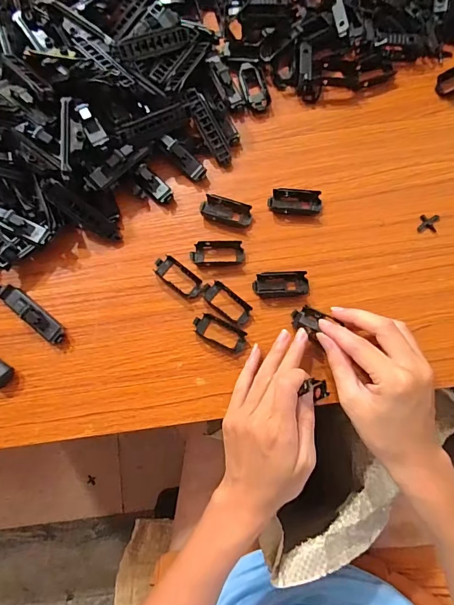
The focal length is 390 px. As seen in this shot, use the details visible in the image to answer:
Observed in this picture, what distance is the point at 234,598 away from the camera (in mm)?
423

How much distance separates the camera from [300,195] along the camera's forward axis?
1.257 feet

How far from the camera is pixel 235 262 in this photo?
377mm

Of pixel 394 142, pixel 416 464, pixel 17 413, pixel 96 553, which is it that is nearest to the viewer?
pixel 416 464

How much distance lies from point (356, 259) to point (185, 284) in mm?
164

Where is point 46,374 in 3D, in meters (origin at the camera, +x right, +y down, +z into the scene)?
(-0.166, 0.067, 0.364)

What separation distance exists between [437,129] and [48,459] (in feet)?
3.443

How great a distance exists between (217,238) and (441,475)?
268 millimetres

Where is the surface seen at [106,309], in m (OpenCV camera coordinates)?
(-0.114, 0.007, 0.375)

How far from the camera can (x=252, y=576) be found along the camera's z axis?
0.436 m

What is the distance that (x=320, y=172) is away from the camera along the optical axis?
0.390 m

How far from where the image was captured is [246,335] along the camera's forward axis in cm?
35.9

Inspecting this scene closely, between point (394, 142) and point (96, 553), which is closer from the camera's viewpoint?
point (394, 142)

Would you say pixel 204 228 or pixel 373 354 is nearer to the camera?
pixel 373 354

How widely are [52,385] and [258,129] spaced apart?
1.054 ft

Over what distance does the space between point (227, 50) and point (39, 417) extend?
40.9 cm

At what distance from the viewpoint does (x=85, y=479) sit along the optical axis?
36.92 inches

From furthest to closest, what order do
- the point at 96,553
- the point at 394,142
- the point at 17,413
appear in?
the point at 96,553, the point at 394,142, the point at 17,413

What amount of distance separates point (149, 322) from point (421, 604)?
0.418 metres

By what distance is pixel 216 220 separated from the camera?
386 mm

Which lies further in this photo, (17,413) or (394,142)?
(394,142)

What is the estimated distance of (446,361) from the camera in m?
0.351

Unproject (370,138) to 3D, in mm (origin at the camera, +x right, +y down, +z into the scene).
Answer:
(145, -165, 398)
